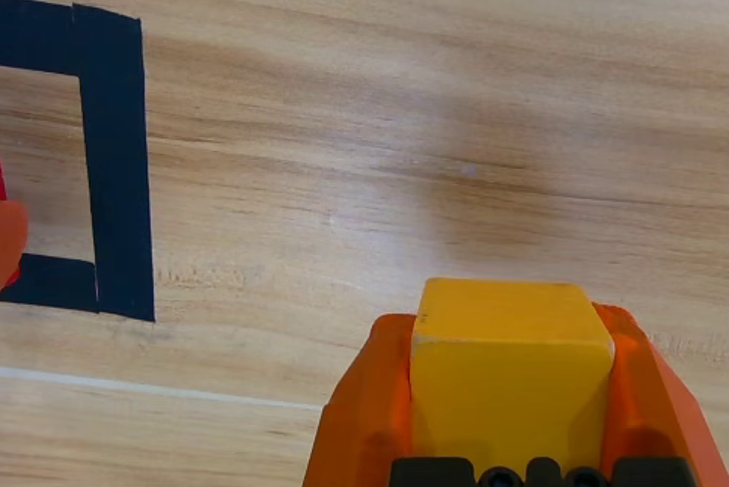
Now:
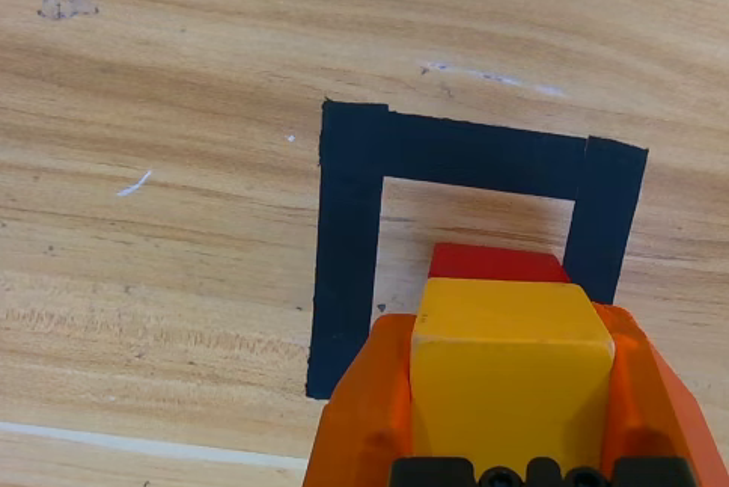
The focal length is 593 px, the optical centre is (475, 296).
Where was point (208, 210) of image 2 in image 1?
out of view
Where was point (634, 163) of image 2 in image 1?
[130, 34]
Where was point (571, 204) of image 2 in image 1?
[76, 80]
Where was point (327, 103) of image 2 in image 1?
out of view
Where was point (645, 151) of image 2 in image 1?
[136, 21]
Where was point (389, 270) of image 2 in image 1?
out of view
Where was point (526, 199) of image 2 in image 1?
[27, 74]
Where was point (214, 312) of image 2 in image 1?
out of view
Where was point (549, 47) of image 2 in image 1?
out of view
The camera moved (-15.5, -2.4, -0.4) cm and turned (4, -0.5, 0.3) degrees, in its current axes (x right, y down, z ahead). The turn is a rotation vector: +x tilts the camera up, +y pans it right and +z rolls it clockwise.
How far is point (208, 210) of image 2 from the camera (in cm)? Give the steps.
Same point in image 1: out of view, so can't triangulate
Depth by eye ≈ 19.1 cm
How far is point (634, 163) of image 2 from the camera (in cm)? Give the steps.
Same point in image 1: (130, 34)
Lens distortion: small
With the camera's turn undone = (130, 34) rotated by (-4, 0.5, -0.3) degrees = (145, 85)
Disparity in x = 145 - 634 = -489 px
Pixels from centre = 145 - 475 = -330 px
Depth = (focal length × move right - pixels from centre × move ahead) / disparity = (593 × (-15.5) - (-330) × (-0.4)) / (-489) = (-9191.5 - 132) / (-489) = -9323.5 / (-489) = 19.1 cm
